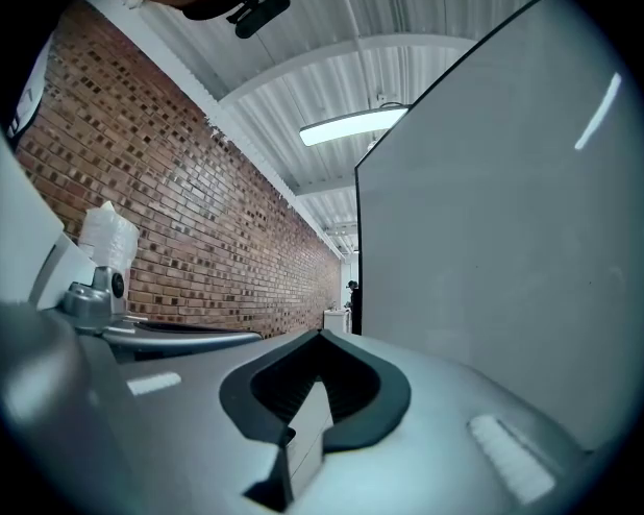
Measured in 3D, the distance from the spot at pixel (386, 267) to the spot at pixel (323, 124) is 56.5 inches.
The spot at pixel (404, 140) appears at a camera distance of 16.7 inches.
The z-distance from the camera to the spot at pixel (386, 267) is 18.0 inches.
